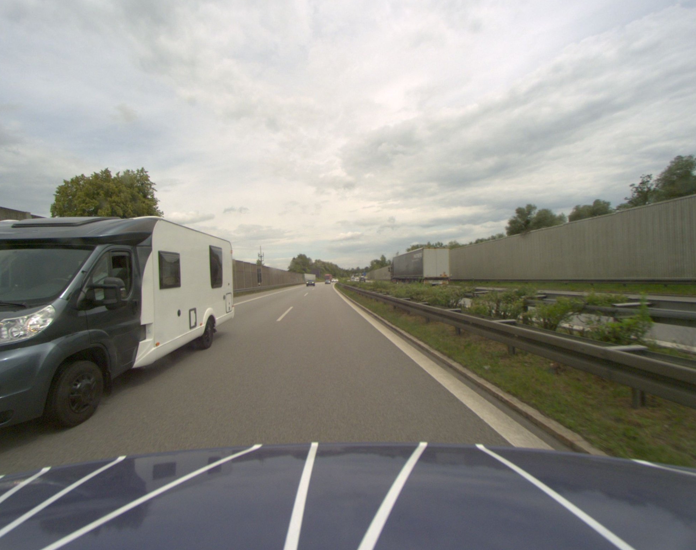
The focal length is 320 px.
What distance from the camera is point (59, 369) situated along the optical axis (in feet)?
9.61

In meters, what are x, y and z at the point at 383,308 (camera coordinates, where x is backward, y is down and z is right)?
(-14.42, 1.48, 1.48)

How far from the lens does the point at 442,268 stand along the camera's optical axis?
29.9 meters

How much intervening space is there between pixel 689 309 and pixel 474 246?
90.4 ft

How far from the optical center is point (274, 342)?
833 cm

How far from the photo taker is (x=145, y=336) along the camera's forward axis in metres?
4.48

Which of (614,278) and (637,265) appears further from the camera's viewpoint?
(614,278)

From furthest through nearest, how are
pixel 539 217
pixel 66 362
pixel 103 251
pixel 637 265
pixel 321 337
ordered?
pixel 539 217 > pixel 637 265 > pixel 321 337 > pixel 103 251 > pixel 66 362

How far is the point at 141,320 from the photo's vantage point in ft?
14.4

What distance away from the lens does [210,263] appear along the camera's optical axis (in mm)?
7146

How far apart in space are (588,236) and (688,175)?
47838 millimetres

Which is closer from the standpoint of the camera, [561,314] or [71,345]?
[71,345]

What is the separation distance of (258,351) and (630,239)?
22.0 metres

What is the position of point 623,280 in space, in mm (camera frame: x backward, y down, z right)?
(-18057, 303, 13926)

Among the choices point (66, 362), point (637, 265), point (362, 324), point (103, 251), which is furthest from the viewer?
point (637, 265)

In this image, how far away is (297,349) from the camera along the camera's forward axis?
24.4 ft

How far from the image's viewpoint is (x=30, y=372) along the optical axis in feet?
8.87

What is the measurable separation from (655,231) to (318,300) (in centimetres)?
1920

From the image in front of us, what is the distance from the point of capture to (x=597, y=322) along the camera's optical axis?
5.01 metres

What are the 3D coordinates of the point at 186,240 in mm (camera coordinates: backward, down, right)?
(-5831, -662, -3109)

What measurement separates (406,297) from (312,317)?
3910 millimetres

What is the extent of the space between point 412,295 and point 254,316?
6.79m

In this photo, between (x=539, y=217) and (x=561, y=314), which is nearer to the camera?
(x=561, y=314)
